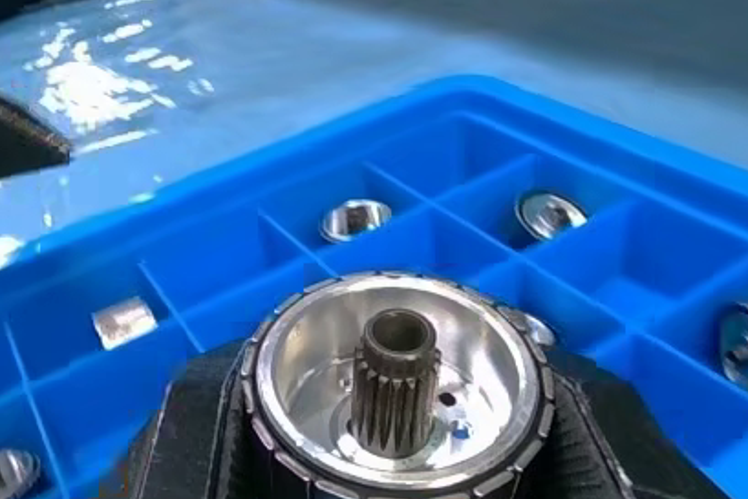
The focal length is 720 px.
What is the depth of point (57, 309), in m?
0.264
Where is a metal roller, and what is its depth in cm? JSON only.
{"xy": [390, 423], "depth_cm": 7.6}
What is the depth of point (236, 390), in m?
0.081
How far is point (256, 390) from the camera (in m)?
0.080
